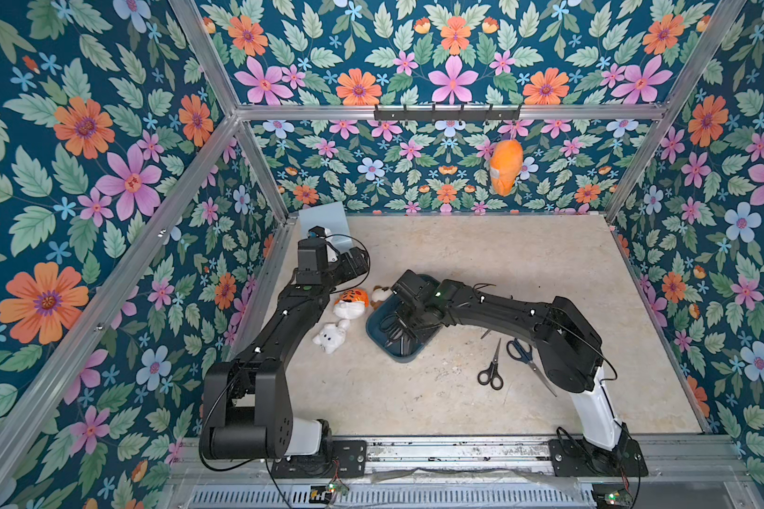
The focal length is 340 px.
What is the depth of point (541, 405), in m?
0.827
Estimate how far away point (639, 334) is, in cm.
94.3
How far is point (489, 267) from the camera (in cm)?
110.6
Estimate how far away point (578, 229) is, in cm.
119.1
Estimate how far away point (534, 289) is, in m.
1.041
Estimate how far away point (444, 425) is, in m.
0.800
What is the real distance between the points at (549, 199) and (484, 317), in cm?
76.5
